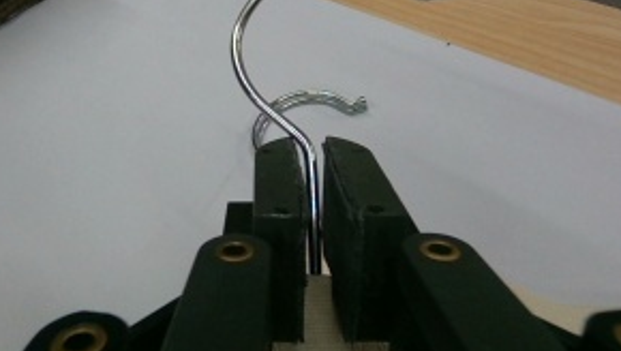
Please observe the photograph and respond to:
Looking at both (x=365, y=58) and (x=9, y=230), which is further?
(x=365, y=58)

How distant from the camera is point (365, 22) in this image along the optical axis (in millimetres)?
247

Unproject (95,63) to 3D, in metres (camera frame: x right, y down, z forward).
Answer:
(-0.118, -0.062, 0.243)

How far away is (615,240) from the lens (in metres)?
0.172

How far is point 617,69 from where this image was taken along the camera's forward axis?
0.244 metres

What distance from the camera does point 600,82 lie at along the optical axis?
240mm

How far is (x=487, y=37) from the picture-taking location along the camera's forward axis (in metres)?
0.264

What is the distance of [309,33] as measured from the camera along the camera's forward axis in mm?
245

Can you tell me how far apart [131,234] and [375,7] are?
0.652 ft

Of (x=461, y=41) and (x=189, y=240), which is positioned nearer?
(x=189, y=240)

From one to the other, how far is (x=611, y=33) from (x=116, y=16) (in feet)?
0.916

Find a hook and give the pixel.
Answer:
(238, 41)

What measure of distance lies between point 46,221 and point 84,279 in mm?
36

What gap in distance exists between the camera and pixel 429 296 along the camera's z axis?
0.208 ft

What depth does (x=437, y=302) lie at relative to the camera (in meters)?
0.061

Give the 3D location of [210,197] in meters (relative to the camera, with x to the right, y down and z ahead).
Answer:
(-0.041, 0.009, 0.190)

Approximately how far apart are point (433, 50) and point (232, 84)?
100mm
